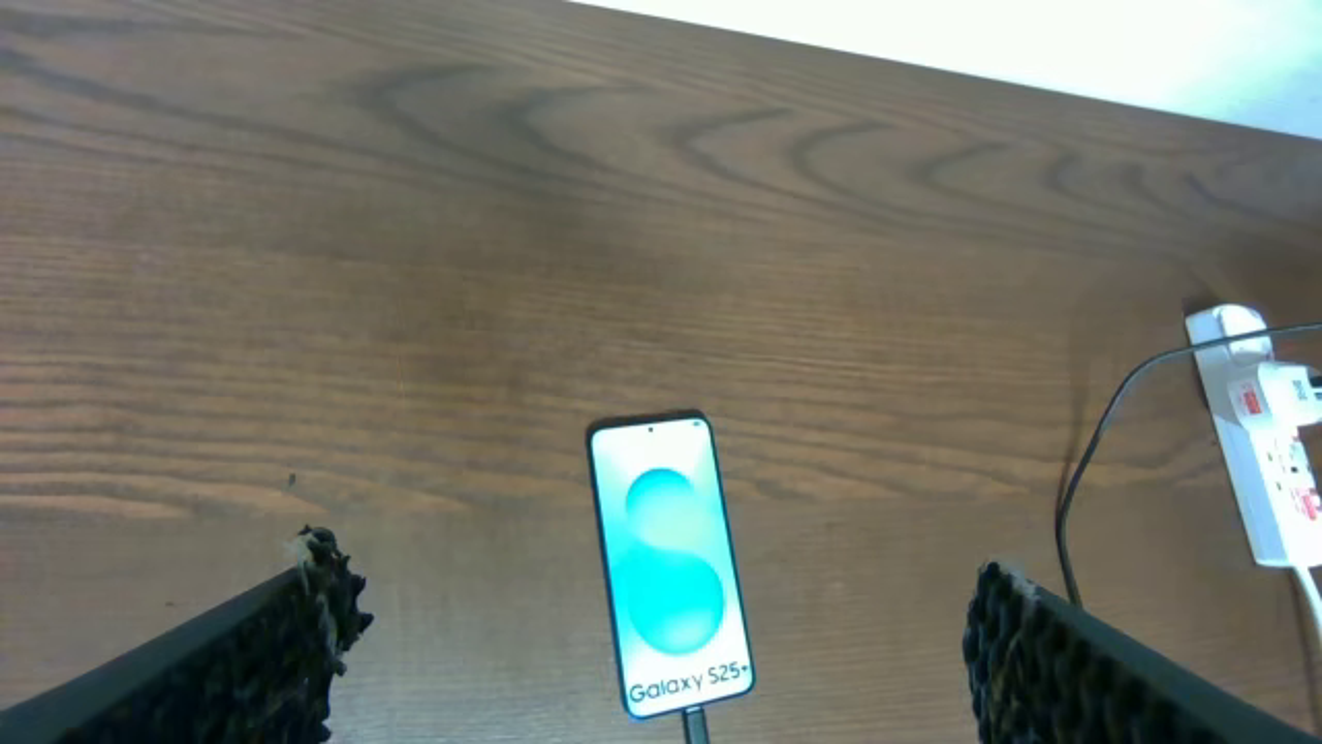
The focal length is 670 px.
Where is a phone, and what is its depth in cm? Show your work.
Position in the image: (668, 546)
Edges: (648, 417), (691, 705)
Size in the image = sqrt((691 - 648)^2 + (705 - 417)^2) = 291 px
True size ≈ 15.8 cm
Distance = focal length * true size / size in the image = 670 * 15.8 / 291 = 36.4 cm
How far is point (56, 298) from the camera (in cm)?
33.4
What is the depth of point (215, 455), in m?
0.335
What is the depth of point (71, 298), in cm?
33.6
